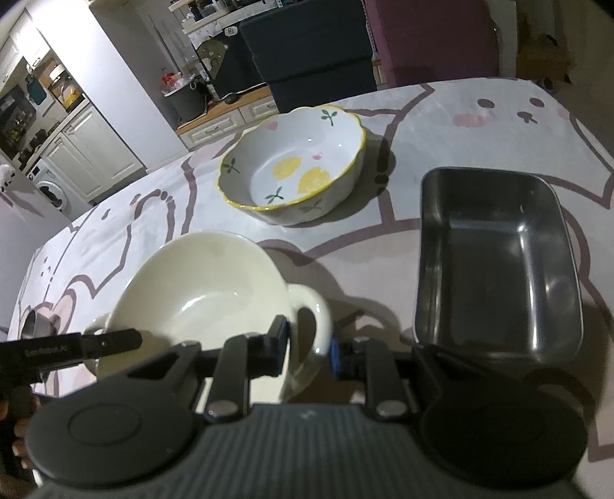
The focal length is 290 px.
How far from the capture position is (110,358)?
0.17 metres

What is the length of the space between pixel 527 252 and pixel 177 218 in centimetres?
39.5

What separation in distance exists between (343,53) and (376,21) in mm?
706

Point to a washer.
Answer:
[52,190]

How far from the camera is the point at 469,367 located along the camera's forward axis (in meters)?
0.07

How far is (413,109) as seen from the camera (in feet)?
1.05

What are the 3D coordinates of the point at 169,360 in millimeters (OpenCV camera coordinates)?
(-44, 31, 79)

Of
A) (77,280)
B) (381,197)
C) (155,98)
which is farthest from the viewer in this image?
(155,98)

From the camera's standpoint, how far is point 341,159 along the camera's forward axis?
304 millimetres

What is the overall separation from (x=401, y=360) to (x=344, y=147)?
27.2cm

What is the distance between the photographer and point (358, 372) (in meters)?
0.09

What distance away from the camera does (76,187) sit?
2.03 metres

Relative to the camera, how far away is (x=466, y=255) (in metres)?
0.21

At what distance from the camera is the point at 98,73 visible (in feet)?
4.00

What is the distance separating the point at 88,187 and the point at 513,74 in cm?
384.4

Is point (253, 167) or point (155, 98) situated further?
point (155, 98)

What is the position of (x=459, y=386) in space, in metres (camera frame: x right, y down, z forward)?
(0.039, 0.032, 0.061)

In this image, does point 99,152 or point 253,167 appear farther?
point 99,152
